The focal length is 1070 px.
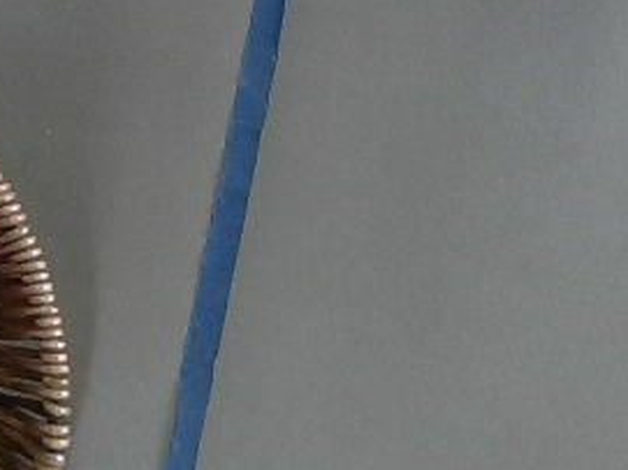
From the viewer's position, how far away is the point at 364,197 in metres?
0.33

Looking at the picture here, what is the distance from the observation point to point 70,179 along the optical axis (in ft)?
1.04

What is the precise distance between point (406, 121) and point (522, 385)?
0.285 ft

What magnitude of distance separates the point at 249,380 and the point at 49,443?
0.227 ft

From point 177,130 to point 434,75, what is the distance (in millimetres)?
78

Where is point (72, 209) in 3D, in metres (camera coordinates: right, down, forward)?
(-0.072, -0.007, 0.317)

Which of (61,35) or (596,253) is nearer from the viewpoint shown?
(61,35)

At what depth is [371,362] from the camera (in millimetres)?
332

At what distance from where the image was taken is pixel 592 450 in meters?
0.34

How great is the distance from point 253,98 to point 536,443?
0.440ft

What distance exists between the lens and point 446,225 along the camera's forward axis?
12.99 inches

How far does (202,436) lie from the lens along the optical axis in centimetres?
32.9

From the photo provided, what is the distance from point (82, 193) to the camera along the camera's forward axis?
0.32 metres

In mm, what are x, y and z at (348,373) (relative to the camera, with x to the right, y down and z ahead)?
(10, 42, 331)

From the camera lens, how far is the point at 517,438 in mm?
339

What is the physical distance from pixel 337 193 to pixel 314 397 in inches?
2.45

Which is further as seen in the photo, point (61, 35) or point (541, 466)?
point (541, 466)

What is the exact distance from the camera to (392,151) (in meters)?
0.33

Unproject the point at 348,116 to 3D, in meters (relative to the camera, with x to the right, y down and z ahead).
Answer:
(0.010, -0.035, 0.323)

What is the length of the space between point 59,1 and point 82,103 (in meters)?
0.03
